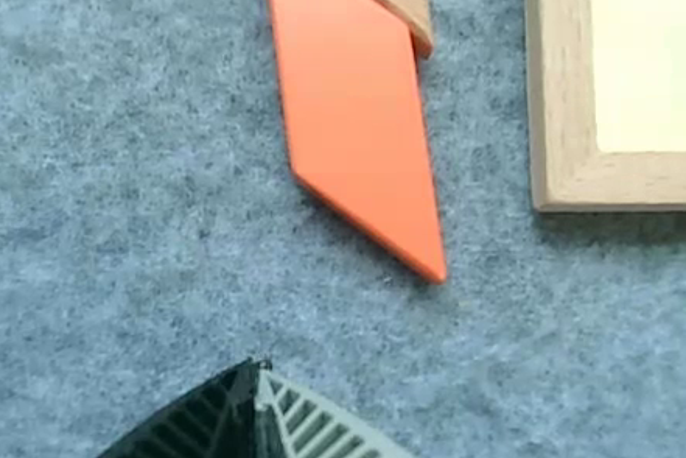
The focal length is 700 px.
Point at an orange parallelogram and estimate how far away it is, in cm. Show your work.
Location: (353, 120)
Edge pixels: (283, 114), (416, 93)
Span in the image = sqrt((416 - 283)^2 + (114 - 93)^2) = 135 px
Actual span ≈ 2.5 cm
Distance from the camera = focal length * actual span / span in the image = 700 * 2.5 / 135 = 13.0 cm
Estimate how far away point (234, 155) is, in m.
0.137
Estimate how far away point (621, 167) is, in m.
0.129
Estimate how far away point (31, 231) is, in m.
0.136
